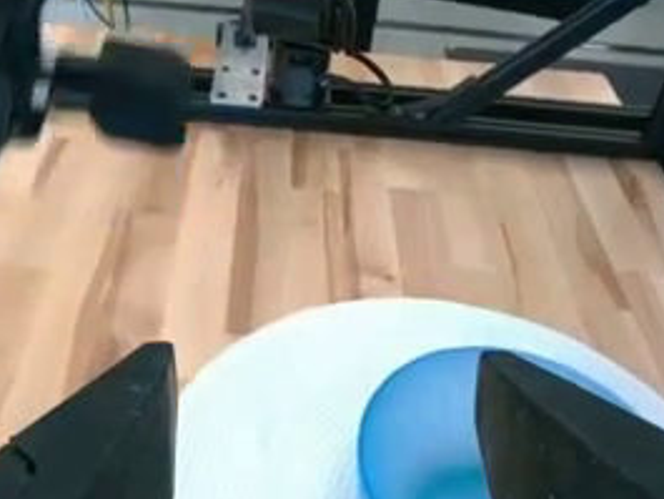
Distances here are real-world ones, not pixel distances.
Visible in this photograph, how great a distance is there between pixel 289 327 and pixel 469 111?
322 millimetres

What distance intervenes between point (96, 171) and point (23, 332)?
19.6 cm

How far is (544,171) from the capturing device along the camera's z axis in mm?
780

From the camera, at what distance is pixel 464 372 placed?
48.9 cm

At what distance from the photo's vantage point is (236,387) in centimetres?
52.6

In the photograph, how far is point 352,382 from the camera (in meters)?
0.546

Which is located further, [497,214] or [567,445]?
[497,214]

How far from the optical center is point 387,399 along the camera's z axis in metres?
0.462

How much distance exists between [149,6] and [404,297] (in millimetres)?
2367

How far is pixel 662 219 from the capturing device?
0.746 metres

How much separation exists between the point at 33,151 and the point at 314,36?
0.884 feet

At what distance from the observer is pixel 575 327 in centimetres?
62.1

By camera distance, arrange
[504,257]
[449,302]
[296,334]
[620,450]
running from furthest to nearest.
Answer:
[504,257]
[449,302]
[296,334]
[620,450]

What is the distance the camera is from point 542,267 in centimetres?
66.9

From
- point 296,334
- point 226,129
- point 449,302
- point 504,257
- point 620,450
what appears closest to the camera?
point 620,450

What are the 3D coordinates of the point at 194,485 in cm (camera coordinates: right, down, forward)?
(-8.1, 13.7, 46.7)

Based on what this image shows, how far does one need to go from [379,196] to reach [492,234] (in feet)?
0.330

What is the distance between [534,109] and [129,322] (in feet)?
1.576

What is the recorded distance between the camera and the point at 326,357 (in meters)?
0.560

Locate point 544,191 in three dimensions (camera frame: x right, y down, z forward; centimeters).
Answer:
(19.1, -5.2, 75.4)

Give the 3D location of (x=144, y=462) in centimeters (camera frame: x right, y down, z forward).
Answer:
(-2.0, 2.2, 8.3)

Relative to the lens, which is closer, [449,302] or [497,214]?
[449,302]

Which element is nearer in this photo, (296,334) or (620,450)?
(620,450)
